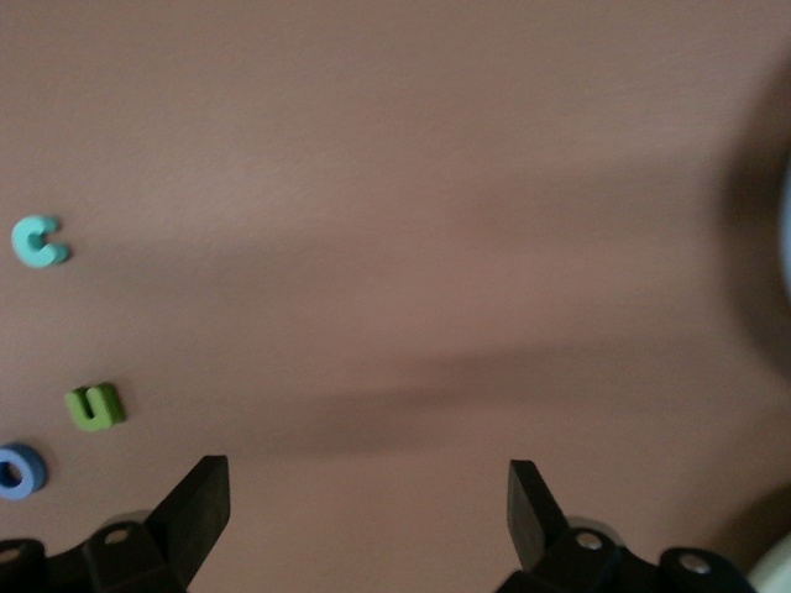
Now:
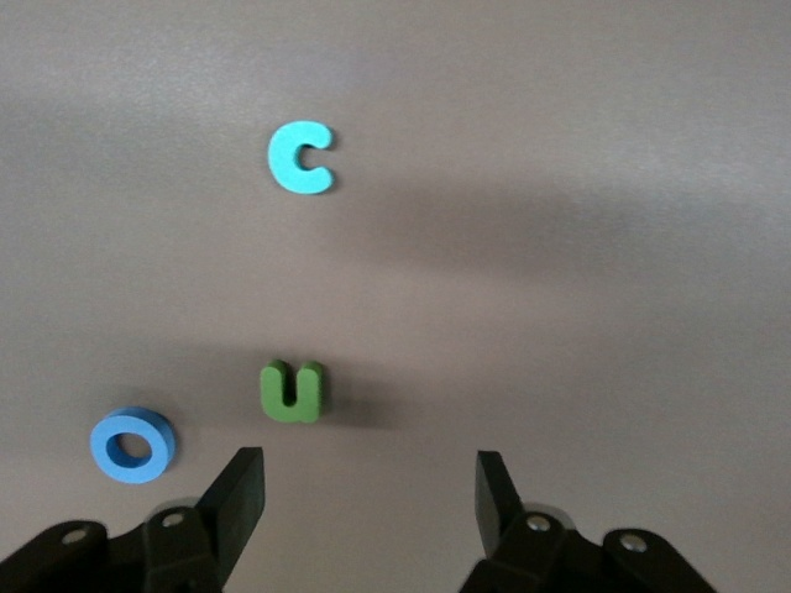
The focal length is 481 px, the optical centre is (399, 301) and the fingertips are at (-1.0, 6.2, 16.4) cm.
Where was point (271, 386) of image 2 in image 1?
[74, 407]
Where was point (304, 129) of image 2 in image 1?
[31, 222]
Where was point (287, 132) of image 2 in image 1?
[20, 228]
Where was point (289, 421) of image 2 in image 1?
[95, 430]
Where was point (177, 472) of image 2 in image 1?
[49, 486]
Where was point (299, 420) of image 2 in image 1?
[100, 427]
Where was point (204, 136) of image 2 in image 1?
out of view
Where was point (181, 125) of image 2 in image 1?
out of view
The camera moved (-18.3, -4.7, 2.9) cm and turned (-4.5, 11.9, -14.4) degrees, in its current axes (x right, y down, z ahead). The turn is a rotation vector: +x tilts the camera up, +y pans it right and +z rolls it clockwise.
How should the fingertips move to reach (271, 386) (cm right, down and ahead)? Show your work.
Same point in image 1: (74, 407)
Lens distortion: small
Without the rotation = (74, 407) rotated by (4.5, -11.9, 14.4) degrees = (-109, 272)
Disparity in x = -109 - 271 = -380 px
Pixels from centre = -109 - 399 = -508 px
Depth = (focal length * move right - pixels from centre * move ahead) / disparity = (481 * (-18.3) - (-508) * 2.9) / (-380) = (-8802.3 - (-1473.2)) / (-380) = -7329.1 / (-380) = 19.3 cm
Right of the camera = (x - centre x) * depth / focal length = (271 - 399) * 19.3 / 481 = -5.1 cm
Down from the camera = (y - centre y) * depth / focal length = (386 - 301) * 19.3 / 481 = 3.4 cm
Offset = (right, down, depth) - fingertips = (-5.1, 3.4, 19.3) - (-1.0, 6.2, 16.4) = (-4.1, -2.8, 2.9) cm
Between the fingers? no
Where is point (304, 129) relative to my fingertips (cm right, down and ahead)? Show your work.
Same point in image 1: (31, 222)
Lens distortion: small
Without the rotation = (31, 222) rotated by (4.5, -11.9, 14.4) degrees = (-126, 35)
Disparity in x = -126 - 304 = -430 px
Pixels from centre = -126 - 399 = -525 px
Depth = (focal length * move right - pixels from centre * move ahead) / disparity = (481 * (-18.3) - (-525) * 2.9) / (-430) = (-8802.3 - (-1522.5)) / (-430) = -7279.8 / (-430) = 16.9 cm
Right of the camera = (x - centre x) * depth / focal length = (304 - 399) * 16.9 / 481 = -3.3 cm
Down from the camera = (y - centre y) * depth / focal length = (129 - 301) * 16.9 / 481 = -6.0 cm
Offset = (right, down, depth) - fingertips = (-3.3, -6.0, 16.9) - (-1.0, 6.2, 16.4) = (-2.3, -12.2, 0.5) cm
Between the fingers? no
